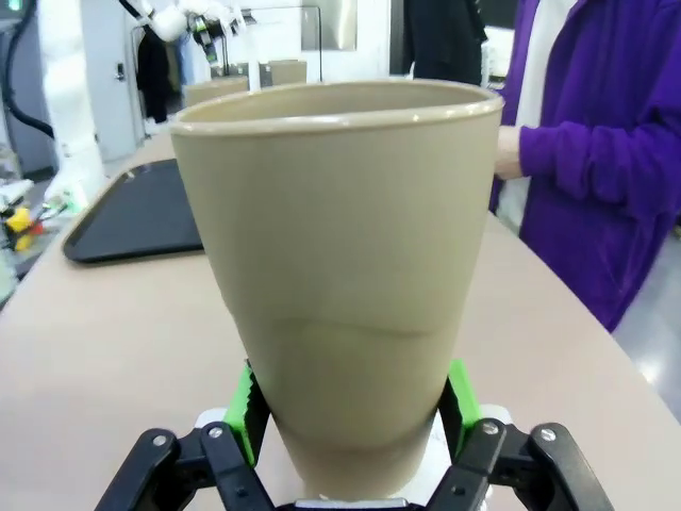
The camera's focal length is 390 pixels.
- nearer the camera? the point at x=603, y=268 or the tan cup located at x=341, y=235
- the tan cup located at x=341, y=235
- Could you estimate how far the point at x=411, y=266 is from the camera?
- Around 7.1 cm.
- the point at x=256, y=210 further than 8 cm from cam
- No.
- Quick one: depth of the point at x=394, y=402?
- Looks like 9.8 cm.
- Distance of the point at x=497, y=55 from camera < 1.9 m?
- No.
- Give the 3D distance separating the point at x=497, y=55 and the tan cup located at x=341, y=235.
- It comes to 327.6 cm.
